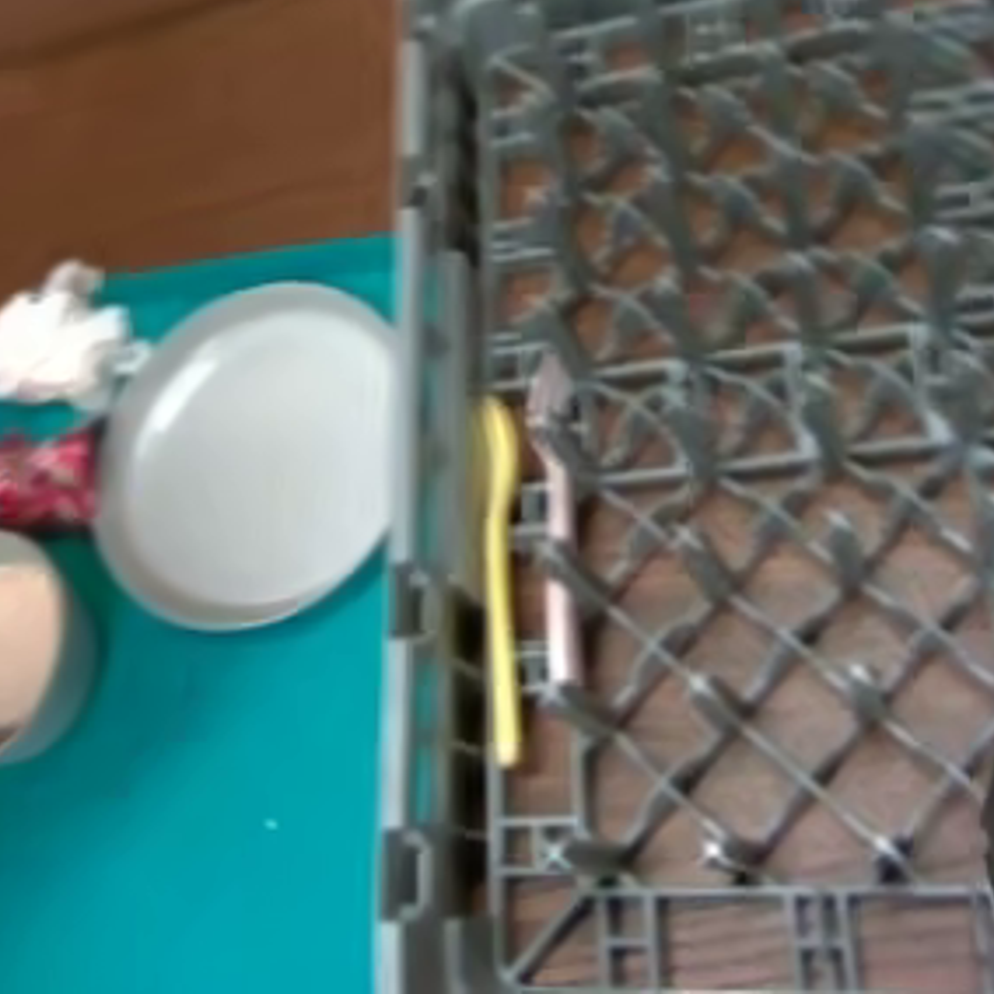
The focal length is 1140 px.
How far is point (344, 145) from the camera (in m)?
0.675
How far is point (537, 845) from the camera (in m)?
0.453
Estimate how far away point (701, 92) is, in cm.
57.5
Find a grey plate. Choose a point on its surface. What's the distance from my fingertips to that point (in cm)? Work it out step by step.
Where the fingertips would meet: at (453, 775), depth ≈ 9.5 cm
Grey plate: at (250, 449), depth ≈ 59.9 cm
Forward = object depth - fingertip depth = 59.9 - 9.5 = 50.4 cm
Right of the fingertips ≈ -10.8 cm
Down from the fingertips ≈ 1.3 cm
Straight-line distance = √(forward² + right² + down²) = √(50.4² + (-10.8)² + 1.3²) = 51.6 cm
